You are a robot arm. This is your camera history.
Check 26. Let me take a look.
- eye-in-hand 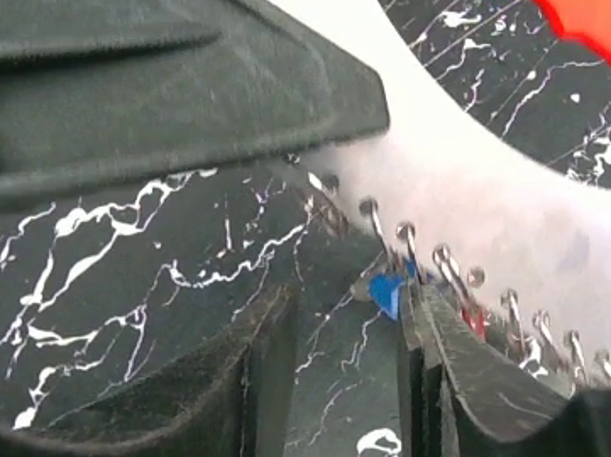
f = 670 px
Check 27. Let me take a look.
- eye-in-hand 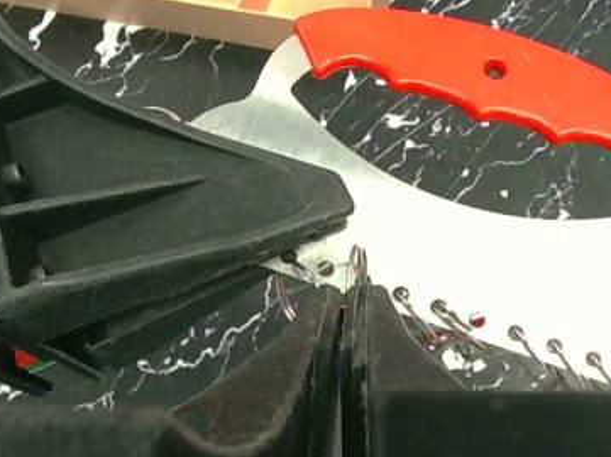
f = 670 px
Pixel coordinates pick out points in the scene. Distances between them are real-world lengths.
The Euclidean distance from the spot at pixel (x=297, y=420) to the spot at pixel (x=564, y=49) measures 40 centimetres.
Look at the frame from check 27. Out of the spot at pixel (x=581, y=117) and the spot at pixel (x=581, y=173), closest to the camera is the spot at pixel (x=581, y=117).
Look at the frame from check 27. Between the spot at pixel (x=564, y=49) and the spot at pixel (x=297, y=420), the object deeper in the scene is the spot at pixel (x=564, y=49).
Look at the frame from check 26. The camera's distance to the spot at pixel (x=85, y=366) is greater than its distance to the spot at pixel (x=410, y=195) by 24 centimetres.
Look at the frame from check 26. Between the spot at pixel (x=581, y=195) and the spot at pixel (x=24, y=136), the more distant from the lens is the spot at pixel (x=581, y=195).
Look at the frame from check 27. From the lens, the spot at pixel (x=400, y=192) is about 17 centimetres away.
